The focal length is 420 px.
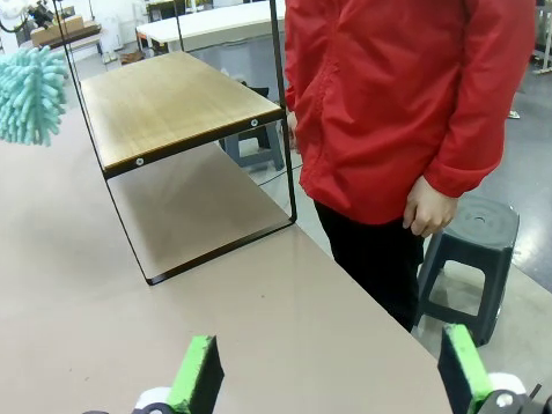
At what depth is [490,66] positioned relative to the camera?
0.441 metres

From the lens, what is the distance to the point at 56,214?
2.073ft

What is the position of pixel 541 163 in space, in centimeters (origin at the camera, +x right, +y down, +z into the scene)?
(159.7, -27.8, 215.5)

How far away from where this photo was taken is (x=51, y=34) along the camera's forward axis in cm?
201.0

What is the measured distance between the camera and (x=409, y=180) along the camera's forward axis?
1.966 feet

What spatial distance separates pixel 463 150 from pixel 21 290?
0.627m

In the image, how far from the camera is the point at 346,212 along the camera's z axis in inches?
27.03

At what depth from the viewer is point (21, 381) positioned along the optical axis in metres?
0.374

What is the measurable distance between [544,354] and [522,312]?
198mm

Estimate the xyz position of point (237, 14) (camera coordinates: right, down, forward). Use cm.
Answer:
(-20.8, -97.7, 195.8)

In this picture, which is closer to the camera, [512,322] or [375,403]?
[375,403]

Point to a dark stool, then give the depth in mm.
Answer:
[469,258], 1141 mm

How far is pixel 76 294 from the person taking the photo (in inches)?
18.88

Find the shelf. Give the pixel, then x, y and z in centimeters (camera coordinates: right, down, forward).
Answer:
(174, 108), at (-12.7, -12.2, 49.5)

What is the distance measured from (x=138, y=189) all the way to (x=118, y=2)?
5.575m

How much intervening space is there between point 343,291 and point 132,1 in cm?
596.4

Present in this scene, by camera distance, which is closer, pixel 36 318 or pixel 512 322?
pixel 36 318

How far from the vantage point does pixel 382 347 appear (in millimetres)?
380

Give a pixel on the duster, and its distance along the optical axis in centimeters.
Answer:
[5, 88], 38.5 centimeters

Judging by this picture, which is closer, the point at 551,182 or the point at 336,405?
the point at 336,405
